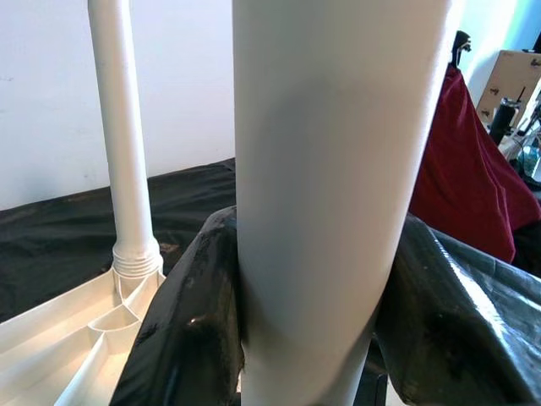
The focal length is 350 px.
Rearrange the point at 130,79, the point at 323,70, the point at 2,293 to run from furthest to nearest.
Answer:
the point at 2,293 → the point at 130,79 → the point at 323,70

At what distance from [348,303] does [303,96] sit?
0.121 ft

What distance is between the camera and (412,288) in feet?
0.198

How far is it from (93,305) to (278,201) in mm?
398

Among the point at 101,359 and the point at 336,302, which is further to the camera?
the point at 101,359

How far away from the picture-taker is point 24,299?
40.7cm

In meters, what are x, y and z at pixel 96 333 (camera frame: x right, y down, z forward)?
(-0.172, 0.127, 0.333)

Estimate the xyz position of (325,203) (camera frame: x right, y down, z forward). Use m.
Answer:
(0.008, 0.000, 0.055)

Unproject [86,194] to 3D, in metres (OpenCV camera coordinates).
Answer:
(-0.332, -0.014, 0.609)

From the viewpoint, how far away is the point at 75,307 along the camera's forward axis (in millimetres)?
368

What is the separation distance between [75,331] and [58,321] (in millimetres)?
51

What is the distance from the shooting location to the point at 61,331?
0.350 m

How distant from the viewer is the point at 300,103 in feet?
0.173

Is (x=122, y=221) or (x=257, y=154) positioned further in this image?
(x=122, y=221)

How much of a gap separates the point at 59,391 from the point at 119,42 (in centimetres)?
30.7

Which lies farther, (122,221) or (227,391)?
(122,221)

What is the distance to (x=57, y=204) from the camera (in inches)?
22.47

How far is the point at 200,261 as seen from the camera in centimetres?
6.4

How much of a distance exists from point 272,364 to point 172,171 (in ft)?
2.381

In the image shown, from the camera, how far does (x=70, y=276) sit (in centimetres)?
44.8

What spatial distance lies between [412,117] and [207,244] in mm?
44

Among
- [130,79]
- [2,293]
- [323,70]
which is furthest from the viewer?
[2,293]

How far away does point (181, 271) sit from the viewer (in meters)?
0.064
